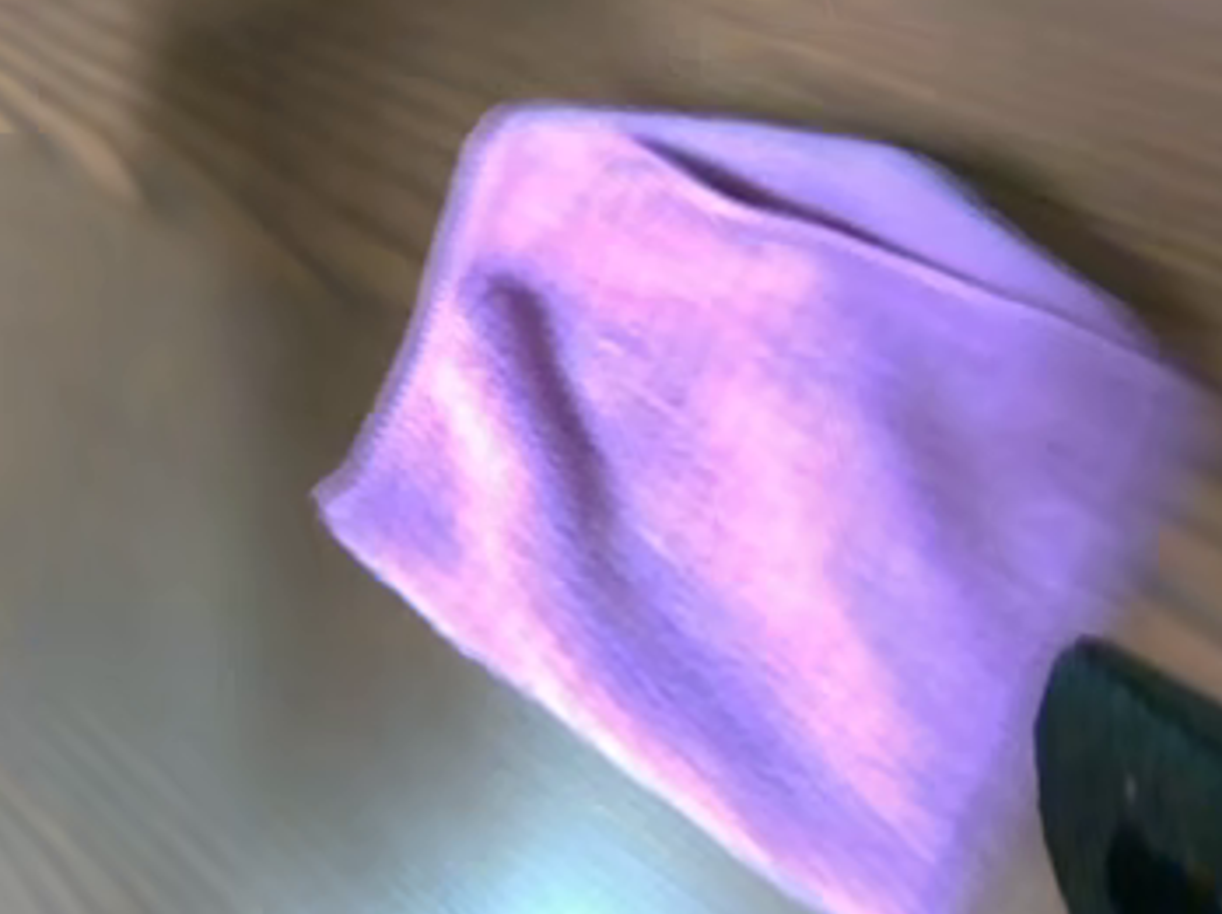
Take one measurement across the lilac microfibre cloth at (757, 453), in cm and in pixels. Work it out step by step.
Physical size ≈ 13.1 cm
Edges: (612, 754), (902, 156)
Size in pixels = √((902 - 612)² + (754 - 156)²) = 665 px
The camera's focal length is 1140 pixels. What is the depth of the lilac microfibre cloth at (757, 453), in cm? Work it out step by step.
Depth = focal length · physical size / size in pixels = 1140 · 13.1 / 665 = 22.5 cm
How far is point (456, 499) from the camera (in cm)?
24.0
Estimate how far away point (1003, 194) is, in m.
0.26
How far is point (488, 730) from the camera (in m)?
0.27
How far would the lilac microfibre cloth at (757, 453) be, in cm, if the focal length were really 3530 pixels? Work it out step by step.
Depth = focal length · physical size / size in pixels = 3530 · 13.1 / 665 = 69.5 cm
